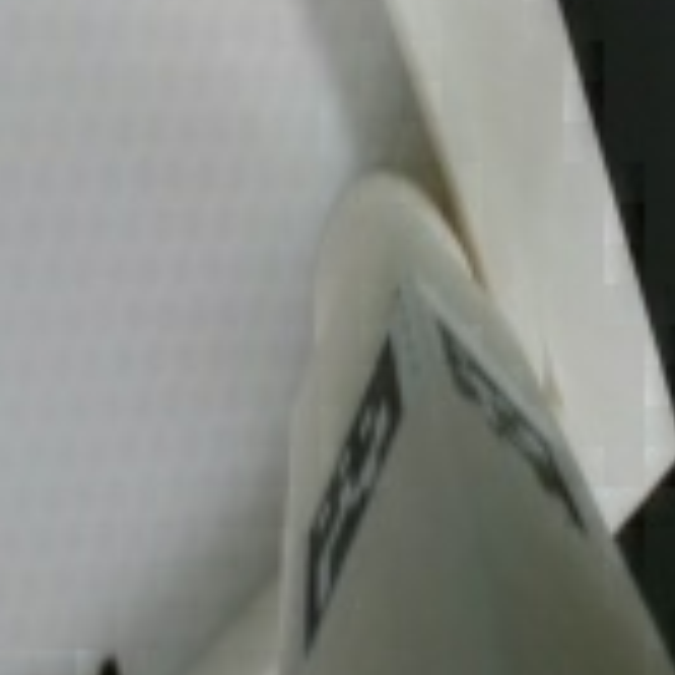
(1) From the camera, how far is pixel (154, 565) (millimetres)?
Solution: Approximately 190 millimetres.
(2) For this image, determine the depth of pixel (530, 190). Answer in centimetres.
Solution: Approximately 15.8 centimetres.
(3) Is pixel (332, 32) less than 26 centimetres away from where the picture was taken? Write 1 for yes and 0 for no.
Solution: 1
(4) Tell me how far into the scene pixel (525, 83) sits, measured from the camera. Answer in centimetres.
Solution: About 15.5 centimetres from the camera.
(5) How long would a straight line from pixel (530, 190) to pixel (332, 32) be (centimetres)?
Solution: That's roughly 4.8 centimetres.
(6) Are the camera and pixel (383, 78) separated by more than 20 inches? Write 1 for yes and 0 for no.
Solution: 0
